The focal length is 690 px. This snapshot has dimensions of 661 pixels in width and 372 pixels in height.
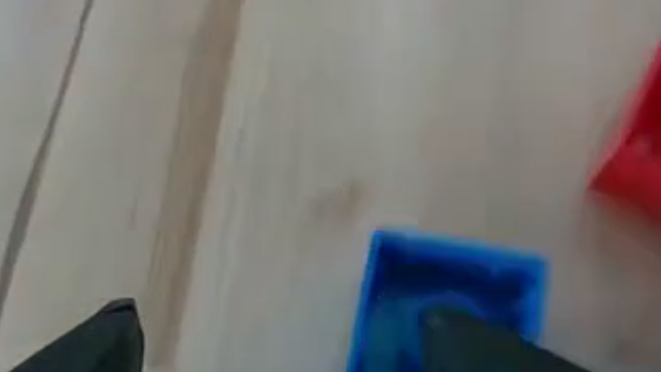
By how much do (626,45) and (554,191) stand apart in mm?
44

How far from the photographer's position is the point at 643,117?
0.15m

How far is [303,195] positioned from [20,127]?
0.254 ft

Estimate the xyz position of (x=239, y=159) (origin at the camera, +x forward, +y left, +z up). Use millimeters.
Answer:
(167, 23, 6)

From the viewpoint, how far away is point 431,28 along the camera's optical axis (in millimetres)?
183

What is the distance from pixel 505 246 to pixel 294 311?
4.8 cm

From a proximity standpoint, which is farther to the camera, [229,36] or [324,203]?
[229,36]

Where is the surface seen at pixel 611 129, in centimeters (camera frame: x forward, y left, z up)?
(17.0, -6.4, 1.3)

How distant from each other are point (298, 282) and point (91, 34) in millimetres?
92

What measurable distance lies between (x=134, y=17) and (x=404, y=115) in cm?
7.9

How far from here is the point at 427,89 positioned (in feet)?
0.57

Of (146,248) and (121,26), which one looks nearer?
(146,248)

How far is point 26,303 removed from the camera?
0.494ft

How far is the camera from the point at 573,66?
6.98 inches

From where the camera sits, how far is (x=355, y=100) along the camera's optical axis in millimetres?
174

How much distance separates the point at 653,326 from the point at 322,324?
0.220 feet

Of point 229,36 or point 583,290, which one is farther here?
point 229,36

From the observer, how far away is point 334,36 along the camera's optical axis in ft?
0.60

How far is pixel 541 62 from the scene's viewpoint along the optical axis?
0.18 metres

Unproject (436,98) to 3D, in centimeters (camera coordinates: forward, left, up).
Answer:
(17.4, -2.5, 2.1)

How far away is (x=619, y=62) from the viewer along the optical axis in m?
0.18
